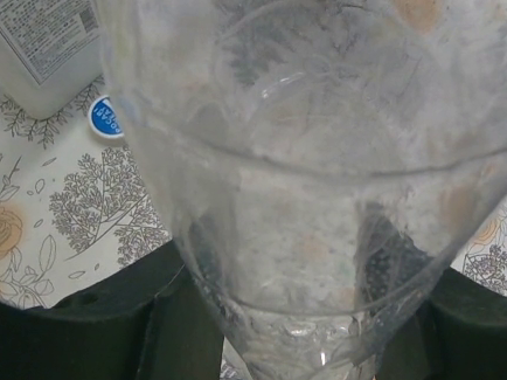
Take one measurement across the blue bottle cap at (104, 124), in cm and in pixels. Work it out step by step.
True size ≈ 2.5 cm
Edge pixels: (95, 101), (110, 139)
Apparent size = sqrt((110 - 95)^2 + (139 - 101)^2) = 41 px
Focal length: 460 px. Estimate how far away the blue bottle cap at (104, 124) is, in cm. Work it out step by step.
Distance from the camera = focal length * true size / apparent size = 460 * 2.5 / 41 = 28.0 cm
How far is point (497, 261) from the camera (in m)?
0.331
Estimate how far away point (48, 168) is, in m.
0.272
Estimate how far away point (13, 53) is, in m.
0.204
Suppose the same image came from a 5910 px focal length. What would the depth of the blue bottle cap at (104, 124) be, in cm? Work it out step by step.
Distance from the camera = focal length * true size / apparent size = 5910 * 2.5 / 41 = 360.4 cm
